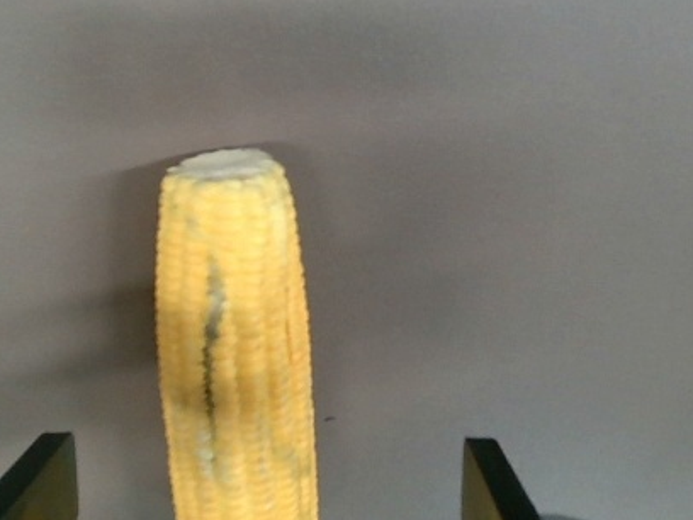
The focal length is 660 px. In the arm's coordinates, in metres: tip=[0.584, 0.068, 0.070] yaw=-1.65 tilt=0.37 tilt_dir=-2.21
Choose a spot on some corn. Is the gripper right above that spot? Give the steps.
Corn: pixel (238, 379)
Where the gripper would land: (246, 385)
Error right in the picture ≈ -0.002 m
Error up in the picture ≈ 0.002 m
Picture right, in the arm's axes = (cos(yaw), sin(yaw)) = (cos(-1.65), sin(-1.65)) = (-0.079, -0.997)
Picture up, in the arm's axes = (-sin(yaw), cos(yaw)) = (0.997, -0.079)
Move = error right * picture right + error up * picture up = -0.002 * (-0.079, -0.997) + 0.002 * (0.997, -0.079) = (0.002, 0.002) m
New position = tip + move = (0.584, 0.068) + (0.002, 0.002) = (0.586, 0.070) m
Distance to move = sqrt(0.002^2 + 0.002^2) = 0.003 m
Lined up (within 0.02 m)? 0.003 < 0.02, so yes
